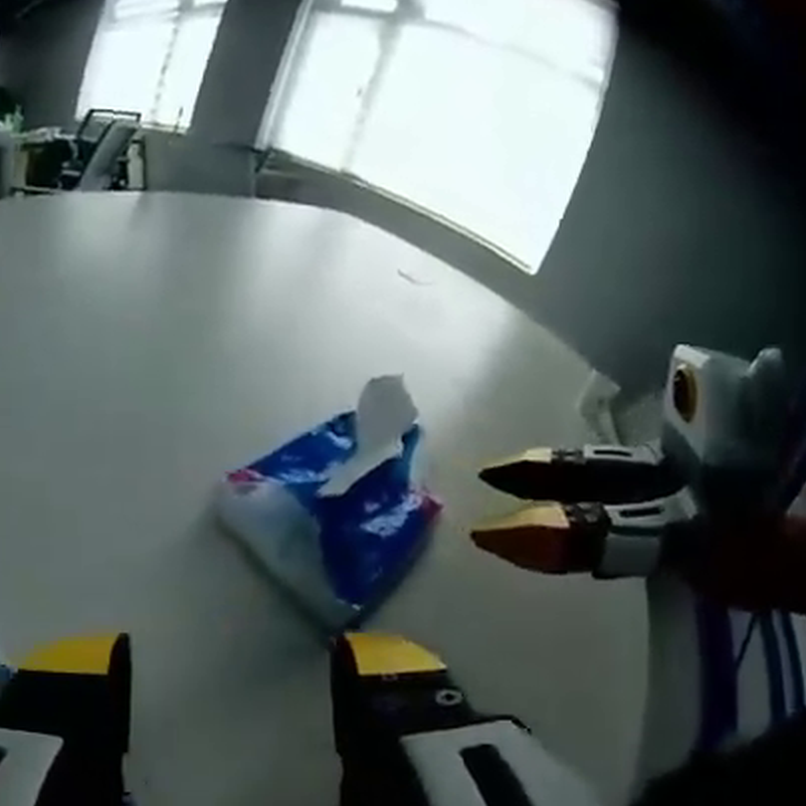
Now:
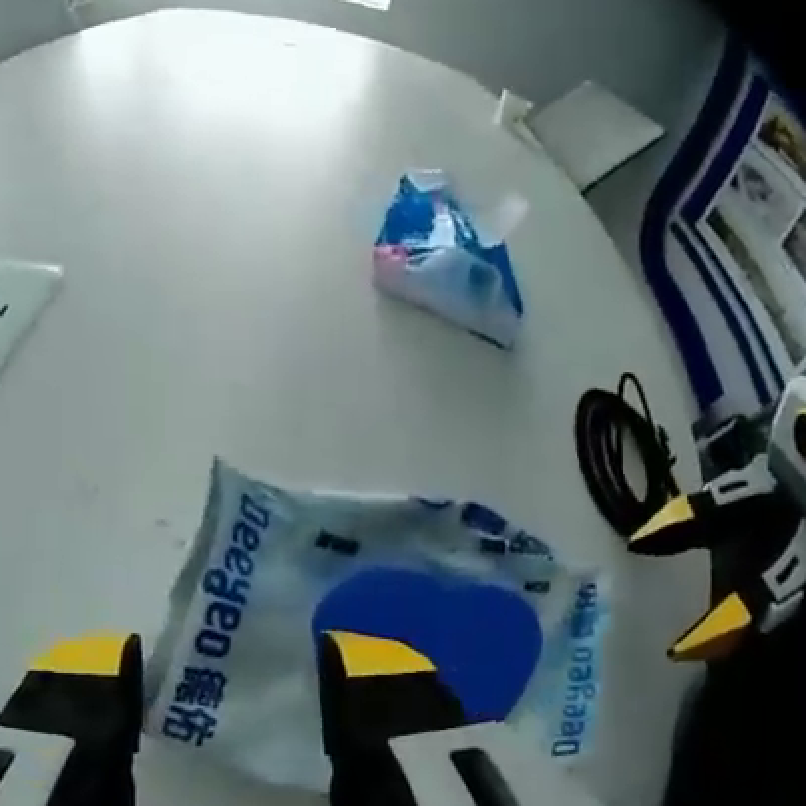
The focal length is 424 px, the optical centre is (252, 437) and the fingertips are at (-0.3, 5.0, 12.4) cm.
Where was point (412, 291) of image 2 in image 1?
[234, 519]
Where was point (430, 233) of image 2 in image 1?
[314, 474]
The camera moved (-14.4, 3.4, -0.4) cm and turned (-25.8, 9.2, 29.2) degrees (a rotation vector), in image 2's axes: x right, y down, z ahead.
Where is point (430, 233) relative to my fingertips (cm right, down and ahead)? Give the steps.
Match in image 1: (314, 474)
Lens distortion: too large to triangulate
Depth by eye: about 22.0 cm
Right of the camera: about 10.9 cm
Down from the camera: about -12.4 cm
Offset = (right, down, depth) - fingertips = (10.9, -12.4, 22.0) - (-0.3, 5.0, 12.4) = (11.2, -17.4, 9.6) cm
Would closing now pinch that exact spot? no
